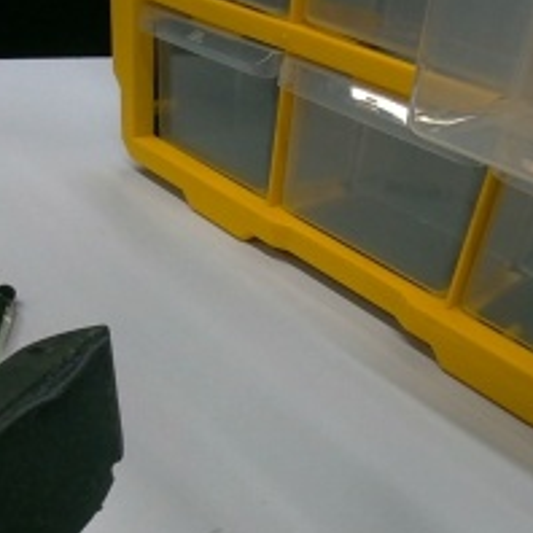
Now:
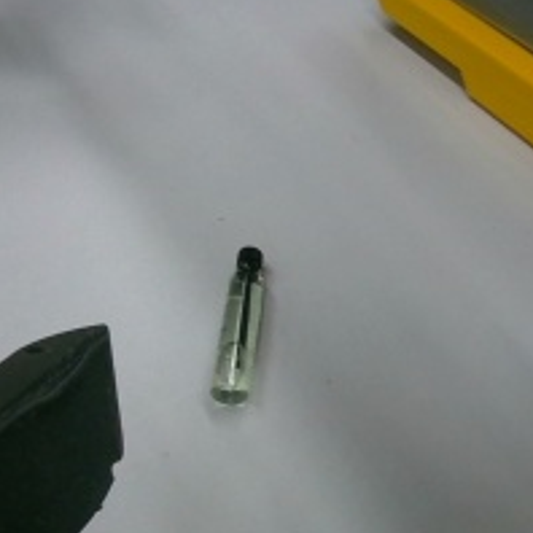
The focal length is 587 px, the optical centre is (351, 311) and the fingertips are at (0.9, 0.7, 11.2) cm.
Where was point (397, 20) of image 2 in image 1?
[142, 163]
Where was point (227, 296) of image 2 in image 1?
out of view
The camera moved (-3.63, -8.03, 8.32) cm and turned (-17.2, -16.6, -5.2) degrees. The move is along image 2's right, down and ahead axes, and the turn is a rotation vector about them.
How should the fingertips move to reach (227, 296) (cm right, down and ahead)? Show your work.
Match in image 1: out of view, so can't triangulate
Depth ≈ 18.1 cm
Right of the camera = (x - centre x) * depth / focal length = (227 - 351) * 18.1 / 587 = -3.8 cm
Down from the camera = (y - centre y) * depth / focal length = (296 - 311) * 18.1 / 587 = -0.5 cm
Offset = (right, down, depth) - fingertips = (-3.8, -0.5, 18.1) - (0.9, 0.7, 11.2) = (-4.7, -1.2, 6.9) cm
Would the fingertips close on that exact spot? no
